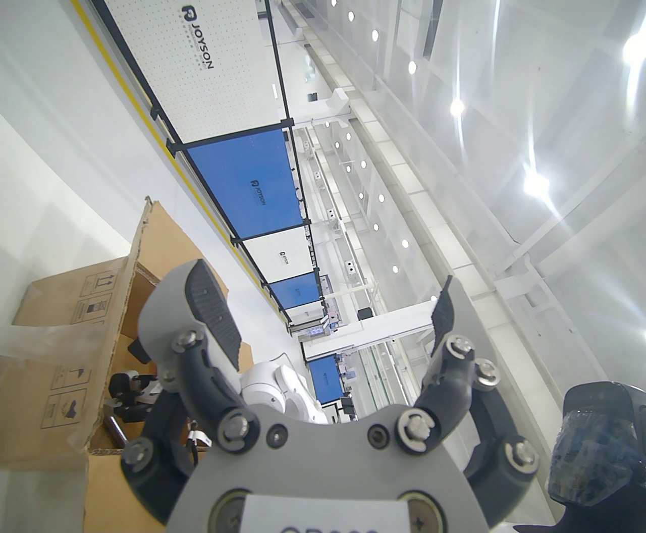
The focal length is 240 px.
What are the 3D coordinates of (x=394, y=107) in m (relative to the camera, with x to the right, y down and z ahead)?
(1.783, -4.338, 6.434)

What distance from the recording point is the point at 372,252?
26.620 ft

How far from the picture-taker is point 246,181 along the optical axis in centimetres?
268.2

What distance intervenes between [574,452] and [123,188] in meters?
2.171

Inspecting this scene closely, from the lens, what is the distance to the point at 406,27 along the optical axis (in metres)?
5.047

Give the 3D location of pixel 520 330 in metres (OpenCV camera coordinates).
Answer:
(3.880, 1.304, 4.753)

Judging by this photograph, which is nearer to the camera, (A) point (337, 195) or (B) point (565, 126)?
(B) point (565, 126)

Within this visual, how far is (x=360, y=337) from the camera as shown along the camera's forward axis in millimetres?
6312

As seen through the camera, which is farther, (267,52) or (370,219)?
(370,219)

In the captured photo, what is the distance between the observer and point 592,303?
11.244 ft

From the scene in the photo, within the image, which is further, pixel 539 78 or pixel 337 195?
pixel 337 195

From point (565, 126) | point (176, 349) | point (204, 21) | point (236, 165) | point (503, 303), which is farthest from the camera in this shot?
point (503, 303)

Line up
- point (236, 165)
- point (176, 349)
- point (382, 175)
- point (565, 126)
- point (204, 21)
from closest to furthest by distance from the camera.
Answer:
point (176, 349)
point (204, 21)
point (236, 165)
point (565, 126)
point (382, 175)

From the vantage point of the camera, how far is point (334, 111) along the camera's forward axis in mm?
7214

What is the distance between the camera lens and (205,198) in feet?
8.815

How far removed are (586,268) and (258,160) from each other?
489.4cm

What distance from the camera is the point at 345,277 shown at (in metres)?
7.546

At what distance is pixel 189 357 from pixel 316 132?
967.3 cm

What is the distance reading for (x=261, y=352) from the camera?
3.497m

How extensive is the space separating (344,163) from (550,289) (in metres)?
6.828

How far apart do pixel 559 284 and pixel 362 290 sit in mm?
4892

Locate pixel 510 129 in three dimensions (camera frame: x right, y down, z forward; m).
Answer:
(3.067, -2.328, 3.880)

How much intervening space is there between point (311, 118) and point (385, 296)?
5932 millimetres
